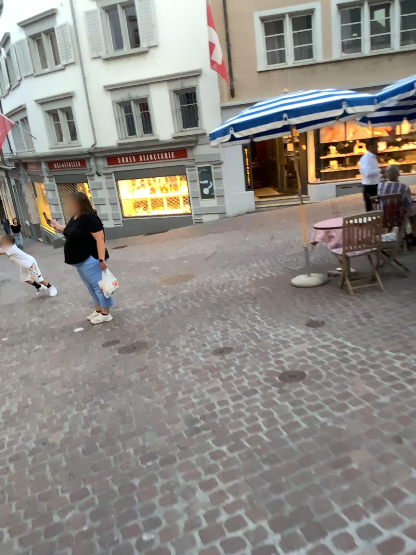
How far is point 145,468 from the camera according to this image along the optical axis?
8.39 feet

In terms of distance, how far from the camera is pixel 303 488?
2162mm

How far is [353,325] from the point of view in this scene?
4.18m

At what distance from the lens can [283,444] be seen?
2.54 metres

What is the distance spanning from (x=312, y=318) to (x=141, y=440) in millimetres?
2293

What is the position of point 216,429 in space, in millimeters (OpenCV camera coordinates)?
(59, 969, 2828)

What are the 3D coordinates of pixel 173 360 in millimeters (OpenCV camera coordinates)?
(-303, 795, 4141)

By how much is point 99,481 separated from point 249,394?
1.16 metres

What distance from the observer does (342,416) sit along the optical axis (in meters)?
2.72

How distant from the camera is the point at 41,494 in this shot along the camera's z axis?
2.50 meters

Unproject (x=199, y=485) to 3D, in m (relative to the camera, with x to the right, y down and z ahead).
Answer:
(-0.04, 1.08, 2.32)

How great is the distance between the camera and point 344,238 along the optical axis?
4934mm

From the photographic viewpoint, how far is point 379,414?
2.67m

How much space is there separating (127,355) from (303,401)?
2048 mm

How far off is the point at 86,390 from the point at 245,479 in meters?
1.91

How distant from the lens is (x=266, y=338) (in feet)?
14.0

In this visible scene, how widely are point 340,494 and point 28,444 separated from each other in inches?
81.7

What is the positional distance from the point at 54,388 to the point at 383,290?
3477 mm
